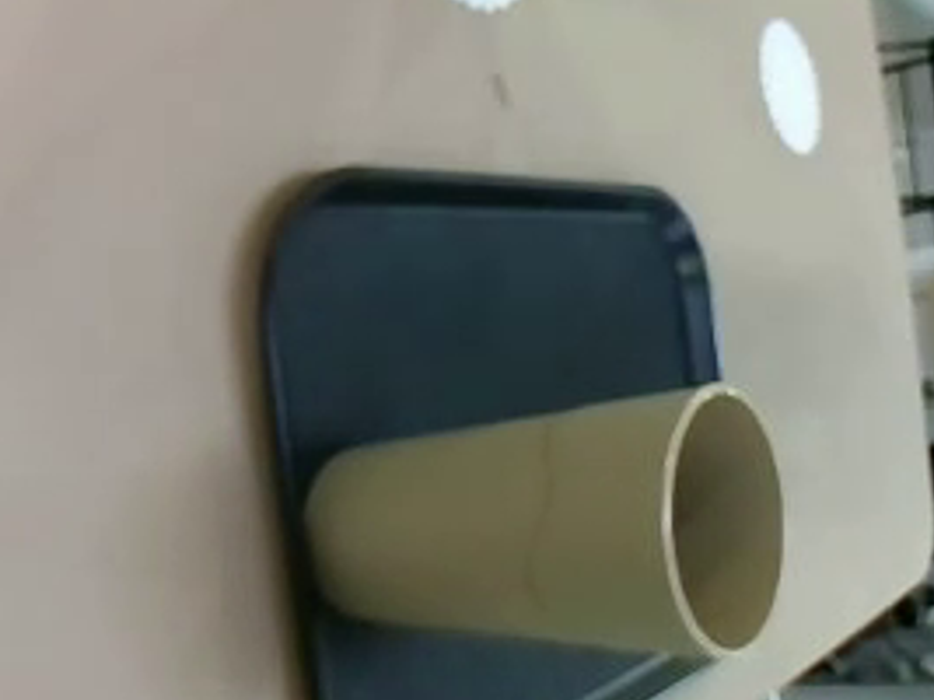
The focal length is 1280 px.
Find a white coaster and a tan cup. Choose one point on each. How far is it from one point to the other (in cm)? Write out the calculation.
White coaster: at (788, 64), depth ≈ 89.1 cm
Tan cup: at (617, 526), depth ≈ 36.5 cm
Offset in the image plane ≈ 29.2 cm
Depth offset = 89.1 - 36.5 = 52.6 cm
Distance = sqrt(offset in the image plane^2 + depth offset^2) = sqrt(29.2^2 + 52.6^2) = 60.2 cm
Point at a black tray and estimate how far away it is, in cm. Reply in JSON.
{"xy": [428, 299], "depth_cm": 52.6}
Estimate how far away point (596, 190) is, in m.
0.62
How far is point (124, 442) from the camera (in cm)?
38.9
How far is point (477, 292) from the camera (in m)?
0.55
